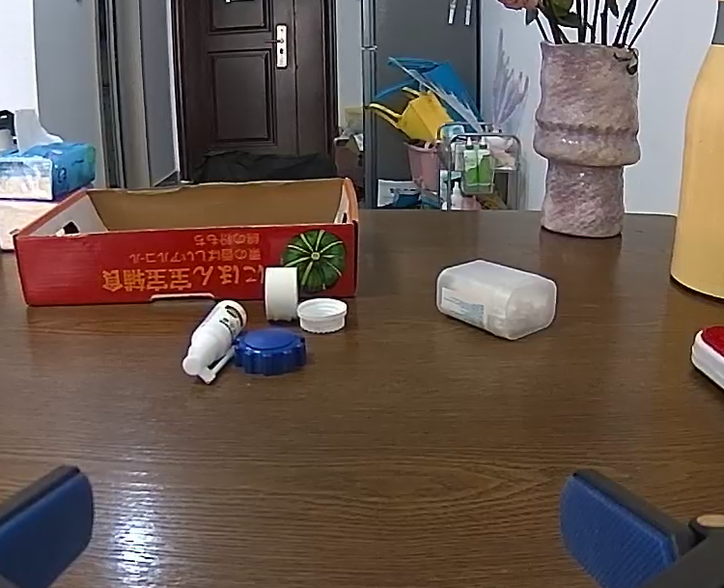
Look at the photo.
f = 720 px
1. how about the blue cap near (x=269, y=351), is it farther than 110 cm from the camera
nope
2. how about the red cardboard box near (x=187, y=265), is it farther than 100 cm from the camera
nope
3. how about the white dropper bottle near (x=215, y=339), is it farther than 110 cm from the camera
nope
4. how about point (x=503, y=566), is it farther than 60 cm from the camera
nope
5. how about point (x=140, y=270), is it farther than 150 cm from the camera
nope
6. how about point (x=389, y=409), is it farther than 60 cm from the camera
nope
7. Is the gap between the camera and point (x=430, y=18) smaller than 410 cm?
yep
